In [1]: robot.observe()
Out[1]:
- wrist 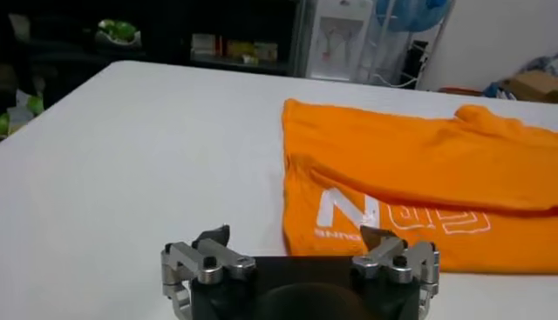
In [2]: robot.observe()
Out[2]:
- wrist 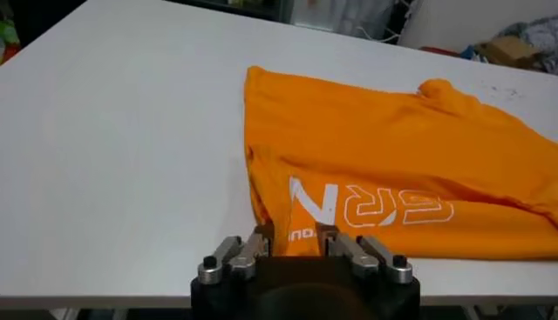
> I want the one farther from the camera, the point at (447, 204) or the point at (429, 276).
point at (447, 204)
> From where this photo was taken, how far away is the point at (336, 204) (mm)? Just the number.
294
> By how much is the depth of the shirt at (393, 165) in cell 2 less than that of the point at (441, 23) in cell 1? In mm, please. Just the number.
1185
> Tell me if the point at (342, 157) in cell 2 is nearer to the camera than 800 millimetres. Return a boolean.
True
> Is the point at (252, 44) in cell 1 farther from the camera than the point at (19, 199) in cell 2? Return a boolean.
True
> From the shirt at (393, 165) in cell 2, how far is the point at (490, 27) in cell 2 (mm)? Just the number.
2542
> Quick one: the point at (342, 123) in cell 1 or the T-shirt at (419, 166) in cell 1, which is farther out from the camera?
point at (342, 123) in cell 1
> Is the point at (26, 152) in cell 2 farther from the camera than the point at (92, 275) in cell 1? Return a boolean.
True
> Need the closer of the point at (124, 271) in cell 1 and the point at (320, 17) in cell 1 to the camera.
point at (124, 271) in cell 1
